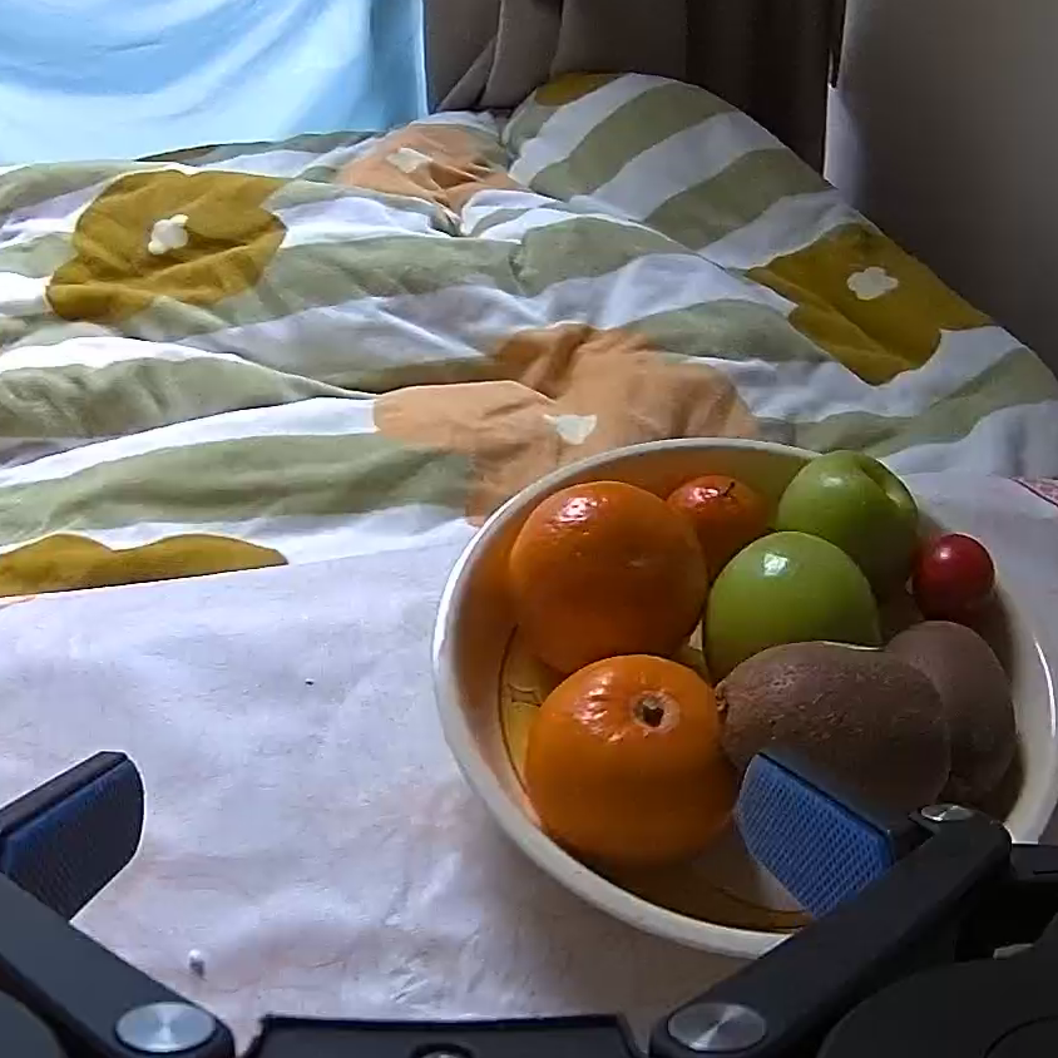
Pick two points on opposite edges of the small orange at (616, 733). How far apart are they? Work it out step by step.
True span ≈ 5.6 cm
Edges: (597, 663), (653, 864)
Span in pixels = √((653 − 597)² + (864 − 663)²) = 209 px
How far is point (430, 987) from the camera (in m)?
0.231
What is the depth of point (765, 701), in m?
0.212
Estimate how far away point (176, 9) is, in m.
1.228
